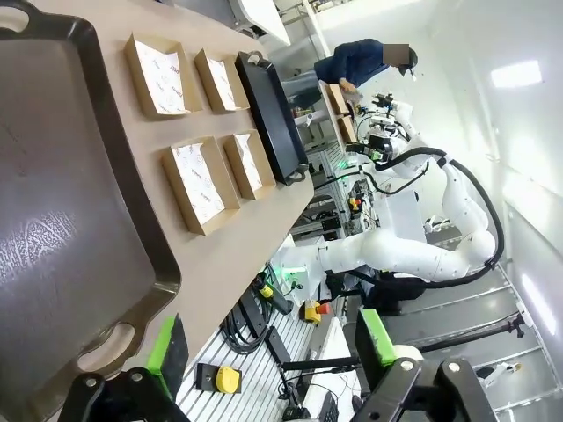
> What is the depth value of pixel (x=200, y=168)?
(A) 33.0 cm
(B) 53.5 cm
(B) 53.5 cm
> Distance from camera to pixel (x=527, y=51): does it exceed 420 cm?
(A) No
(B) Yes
(A) No
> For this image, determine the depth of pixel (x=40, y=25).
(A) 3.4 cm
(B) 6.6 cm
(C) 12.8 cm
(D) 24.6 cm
(D) 24.6 cm
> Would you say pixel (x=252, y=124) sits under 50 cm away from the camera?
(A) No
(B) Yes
(A) No
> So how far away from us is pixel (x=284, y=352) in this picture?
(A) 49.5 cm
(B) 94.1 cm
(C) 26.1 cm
(B) 94.1 cm
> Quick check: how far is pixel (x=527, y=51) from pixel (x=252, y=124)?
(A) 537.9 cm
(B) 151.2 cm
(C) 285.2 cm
(C) 285.2 cm
